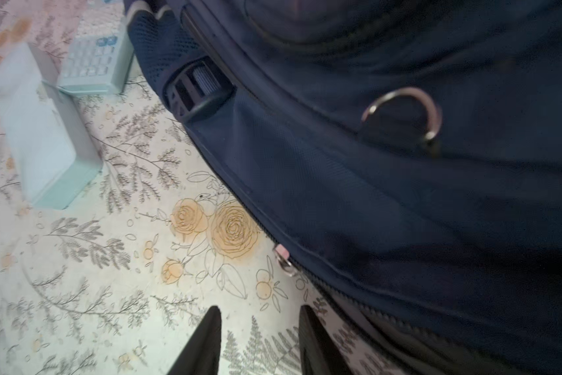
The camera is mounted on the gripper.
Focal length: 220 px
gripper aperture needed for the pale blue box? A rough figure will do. 76 mm
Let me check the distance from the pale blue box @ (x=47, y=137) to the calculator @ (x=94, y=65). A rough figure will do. 79 mm
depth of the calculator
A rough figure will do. 218 mm
